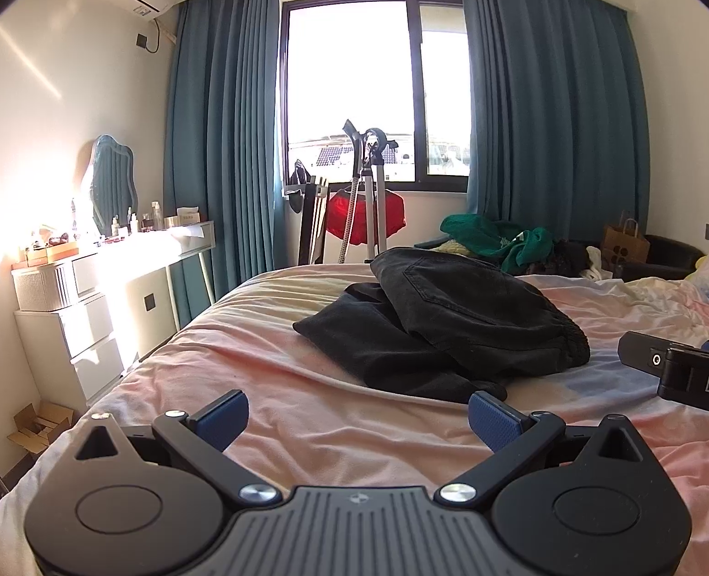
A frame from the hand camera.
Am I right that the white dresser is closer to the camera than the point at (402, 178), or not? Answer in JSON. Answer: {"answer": true}
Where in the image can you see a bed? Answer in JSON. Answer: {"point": [273, 355]}
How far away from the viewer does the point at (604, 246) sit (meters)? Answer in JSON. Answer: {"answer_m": 1.57}
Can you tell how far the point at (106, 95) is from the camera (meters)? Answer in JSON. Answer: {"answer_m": 1.24}
